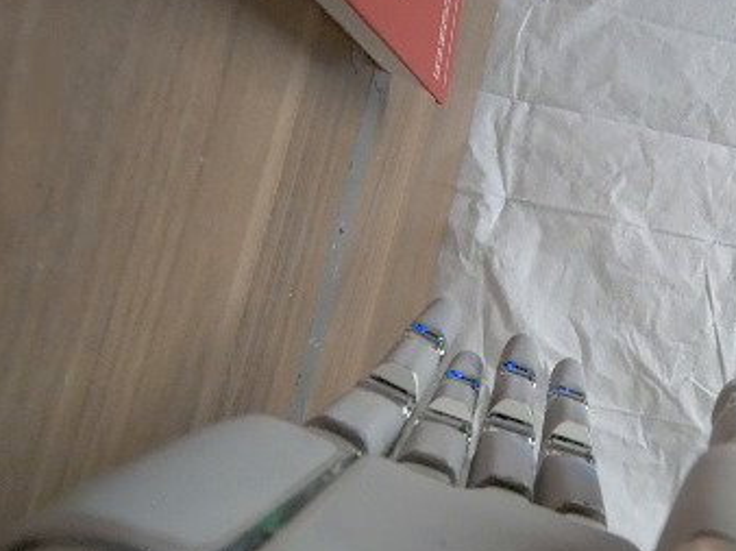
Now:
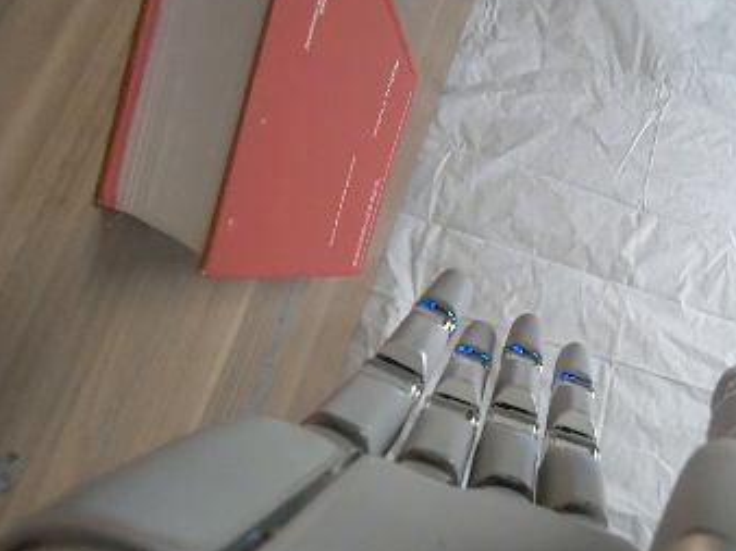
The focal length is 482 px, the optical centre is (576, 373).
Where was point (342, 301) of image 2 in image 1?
[425, 185]
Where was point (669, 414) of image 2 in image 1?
out of view
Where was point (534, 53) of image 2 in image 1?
out of view
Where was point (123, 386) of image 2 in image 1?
[72, 147]
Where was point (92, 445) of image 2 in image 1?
[28, 246]
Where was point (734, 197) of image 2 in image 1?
out of view
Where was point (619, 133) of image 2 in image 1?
out of view
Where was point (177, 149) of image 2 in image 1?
out of view
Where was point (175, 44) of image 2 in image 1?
out of view
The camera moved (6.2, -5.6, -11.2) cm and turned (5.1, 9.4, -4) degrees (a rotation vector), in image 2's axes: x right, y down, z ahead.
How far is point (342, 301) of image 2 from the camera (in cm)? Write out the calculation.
Match in image 1: (425, 185)
Lens distortion: small, but non-square pixels can throw off triangulation
Depth ≈ 52.8 cm
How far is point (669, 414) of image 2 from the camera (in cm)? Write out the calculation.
Match in image 1: out of view, so can't triangulate
Depth ≈ 75.4 cm
